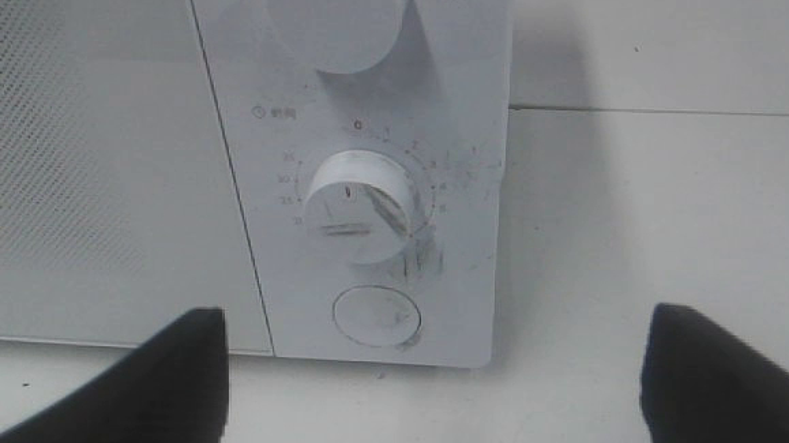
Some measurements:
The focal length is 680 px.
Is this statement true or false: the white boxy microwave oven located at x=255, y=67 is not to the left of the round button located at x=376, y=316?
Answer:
False.
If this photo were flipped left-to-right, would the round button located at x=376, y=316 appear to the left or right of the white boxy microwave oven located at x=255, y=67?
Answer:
Left.
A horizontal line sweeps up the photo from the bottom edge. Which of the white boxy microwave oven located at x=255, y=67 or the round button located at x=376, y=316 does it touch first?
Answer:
The round button.
